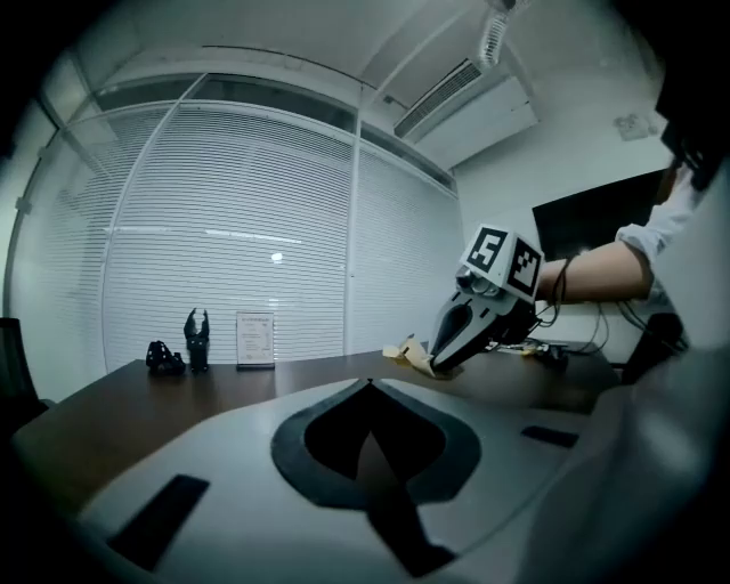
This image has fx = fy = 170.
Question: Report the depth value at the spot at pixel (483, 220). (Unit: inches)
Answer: About 58.1 inches from the camera.

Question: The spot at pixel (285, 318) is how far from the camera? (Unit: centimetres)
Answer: The spot at pixel (285, 318) sits about 79.1 centimetres away.

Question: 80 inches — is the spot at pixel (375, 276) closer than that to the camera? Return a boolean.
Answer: true

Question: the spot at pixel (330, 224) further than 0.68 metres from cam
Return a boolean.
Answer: true

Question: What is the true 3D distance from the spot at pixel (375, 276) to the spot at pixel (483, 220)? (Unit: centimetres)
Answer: Best guess: 133.6 centimetres.

